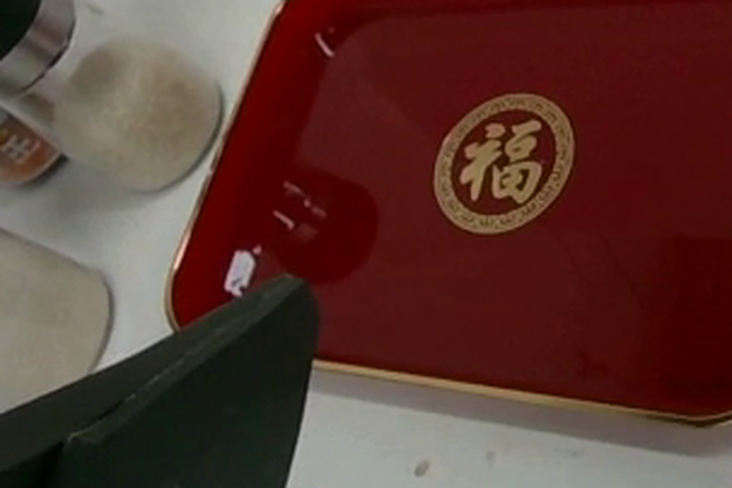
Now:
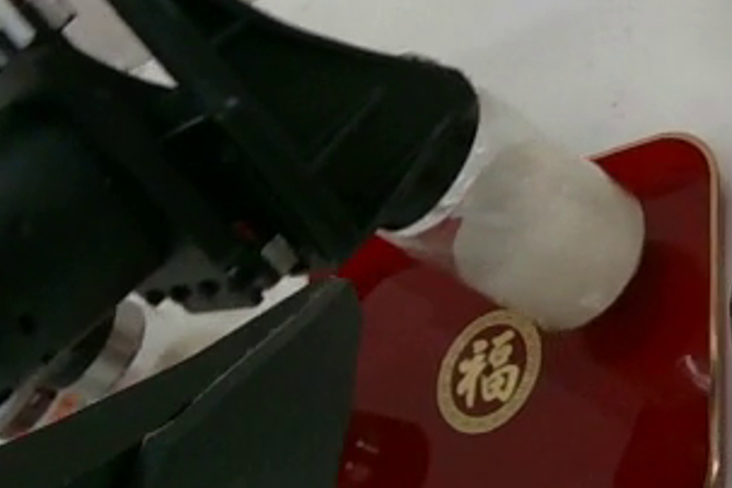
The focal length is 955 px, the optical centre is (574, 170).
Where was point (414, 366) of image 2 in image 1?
[406, 135]
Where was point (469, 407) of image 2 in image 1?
[473, 200]
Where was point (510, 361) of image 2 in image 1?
[533, 157]
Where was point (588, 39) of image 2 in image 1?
out of view
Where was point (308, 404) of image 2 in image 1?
on the gripper
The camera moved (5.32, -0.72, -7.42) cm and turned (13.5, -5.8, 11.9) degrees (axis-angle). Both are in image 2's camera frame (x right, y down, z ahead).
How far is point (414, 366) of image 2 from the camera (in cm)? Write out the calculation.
In image 1: (406, 135)
Lens distortion: small
Without the rotation = (406, 135) rotated by (-13.5, 5.8, -11.9) degrees = (521, 386)
Shift in x = 521 − 414 = 107 px
Pixels from centre = 521 − 574 = -53 px
Depth = (focal length × move right − pixels from centre × move ahead) / shift = (955 × 5.32 − (-53) × (-7.42)) / 107 = (5080.6 − 393.26) / 107 = 4687.34 / 107 = 43.8 cm
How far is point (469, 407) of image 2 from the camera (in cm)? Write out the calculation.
In image 1: (473, 200)
Lens distortion: small
Without the rotation = (473, 200) rotated by (-13.5, 5.8, -11.9) degrees = (600, 440)
Shift in x = 600 − 469 = 131 px
Pixels from centre = 600 − 574 = 26 px
Depth = (focal length × move right − pixels from centre × move ahead) / shift = (955 × 5.32 − 26 × (-7.42)) / 131 = (5080.6 − (-192.92)) / 131 = 5273.52 / 131 = 40.3 cm
